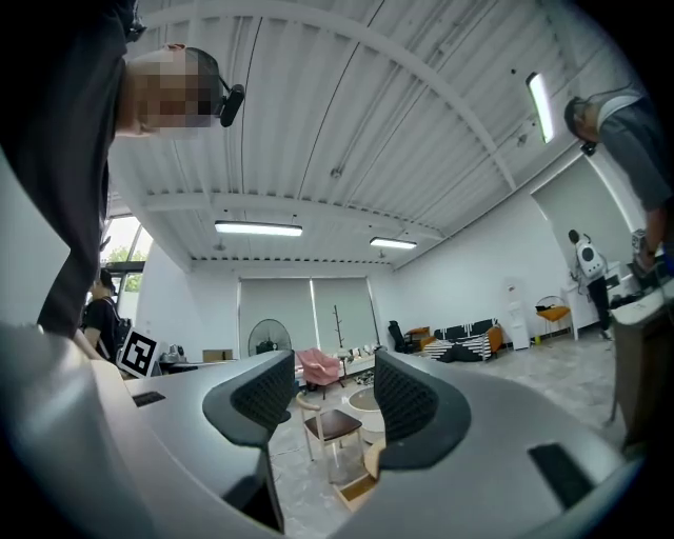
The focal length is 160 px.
Question: What's the depth of the point at 305,380 in this frame? No need to be exact.
Answer: Around 2.8 m

Question: Out of the point at 207,323 and the point at 363,346, which is closer in?
Answer: The point at 207,323

Question: Quick one: depth of the point at 260,156? No need to be exact.
Answer: Around 1.4 m

Question: How far back from the lens is the point at 430,227? No need to be exact.
Answer: Around 3.1 m

Question: Is the point at 351,304 more distant from the camera than 2 m?
Answer: Yes

